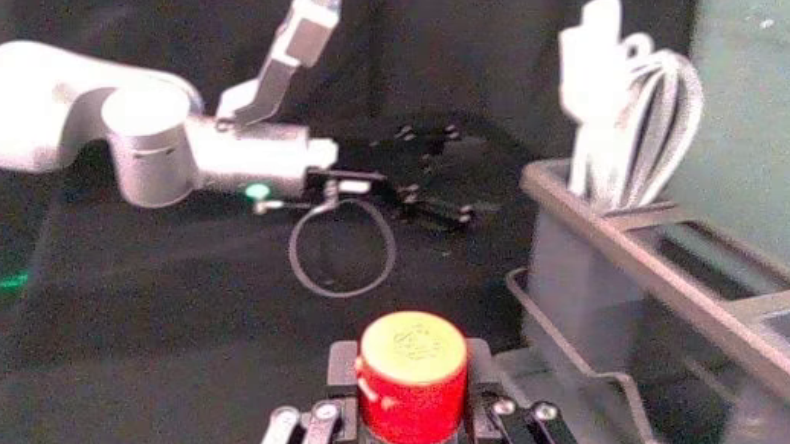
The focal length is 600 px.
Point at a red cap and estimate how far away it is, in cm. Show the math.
Pixel: (411, 365)
Endpoints: (359, 379), (465, 379)
Span in pixels = 465 - 359 = 106 px
Actual span ~ 2.7 cm
Depth = focal length * actual span / span in pixels = 600 * 2.7 / 106 = 15.3 cm
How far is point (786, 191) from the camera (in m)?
0.79
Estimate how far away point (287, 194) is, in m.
0.47
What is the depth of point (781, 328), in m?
0.23
